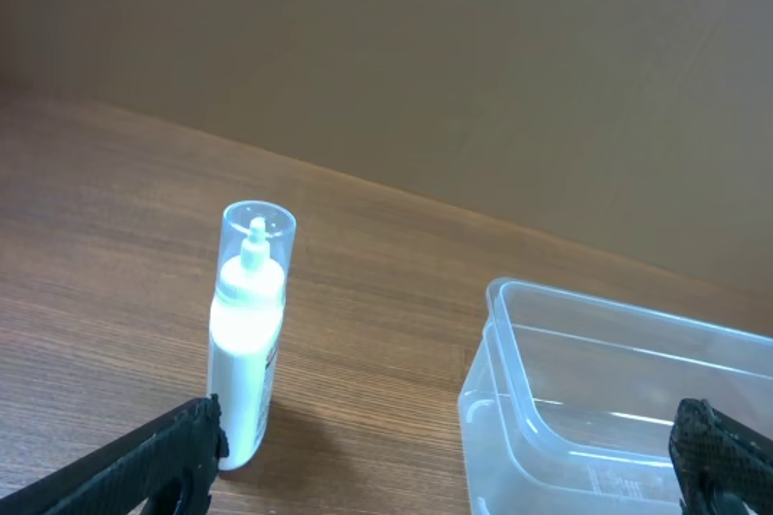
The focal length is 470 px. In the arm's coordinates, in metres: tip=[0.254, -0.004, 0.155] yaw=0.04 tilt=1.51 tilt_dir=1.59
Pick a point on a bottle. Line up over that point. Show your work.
Bottle: pixel (257, 231)
Where the gripper would land: below the picture
Gap right in the picture ≈ -0.074 m
Gap up in the picture ≈ 0.111 m
Picture right, in the arm's axes = (cos(yaw), sin(yaw)) = (cos(0.04), sin(0.04)) = (0.999, 0.040)
Picture up, in the arm's axes = (-sin(yaw), cos(yaw)) = (-0.040, 0.999)
Move = gap right × picture right + gap up × picture up = -0.074 × (0.999, 0.040) + 0.111 × (-0.040, 0.999) = (-0.078, 0.108) m
New position = tip + move = (0.254, -0.004) + (-0.078, 0.108) = (0.176, 0.104) m
Length of the move = √((-0.078)² + 0.108²) = 0.133 m
Lined up to begin with (within 0.02 m)? 0.133 ≥ 0.02, so no
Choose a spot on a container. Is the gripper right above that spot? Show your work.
Container: pixel (587, 365)
Where the gripper would land: below the picture
Gap right in the picture ≈ 0.149 m
Gap up in the picture ≈ 0.194 m
Picture right, in the arm's axes = (cos(yaw), sin(yaw)) = (cos(0.04), sin(0.04)) = (0.999, 0.040)
Picture up, in the arm's axes = (-sin(yaw), cos(yaw)) = (-0.040, 0.999)
Move = gap right × picture right + gap up × picture up = 0.149 × (0.999, 0.040) + 0.194 × (-0.040, 0.999) = (0.141, 0.200) m
New position = tip + move = (0.254, -0.004) + (0.141, 0.200) = (0.395, 0.196) m
Length of the move = √(0.141² + 0.200²) = 0.245 m
Lined up (within 0.02 m)? 0.245 ≥ 0.02, so no
